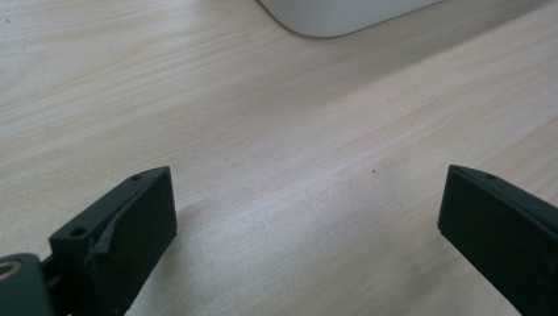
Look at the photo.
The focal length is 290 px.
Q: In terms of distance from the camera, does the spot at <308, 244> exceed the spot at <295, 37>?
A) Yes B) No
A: B
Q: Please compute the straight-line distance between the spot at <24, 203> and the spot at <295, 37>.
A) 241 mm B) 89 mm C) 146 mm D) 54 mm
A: C
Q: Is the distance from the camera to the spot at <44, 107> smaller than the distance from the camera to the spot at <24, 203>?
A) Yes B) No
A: B
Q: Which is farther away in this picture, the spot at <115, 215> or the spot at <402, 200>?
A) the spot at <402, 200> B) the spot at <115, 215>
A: A
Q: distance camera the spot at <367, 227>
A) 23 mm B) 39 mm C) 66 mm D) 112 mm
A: D
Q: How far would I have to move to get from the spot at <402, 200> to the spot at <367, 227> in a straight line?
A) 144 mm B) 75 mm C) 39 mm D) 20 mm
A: D
